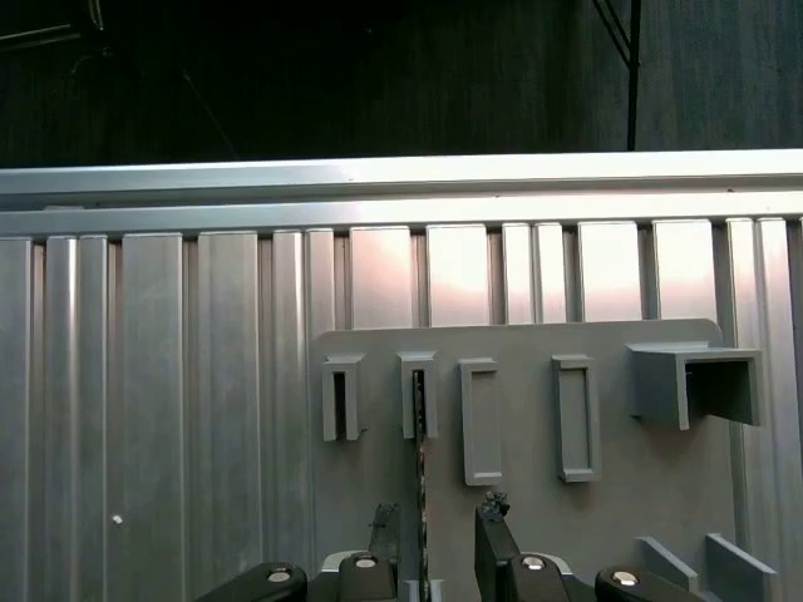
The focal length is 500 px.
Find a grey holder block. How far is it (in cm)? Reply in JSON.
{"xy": [575, 376], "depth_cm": 24.0}
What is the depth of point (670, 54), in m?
1.124
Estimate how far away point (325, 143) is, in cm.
109.9
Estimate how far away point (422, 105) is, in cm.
110.6
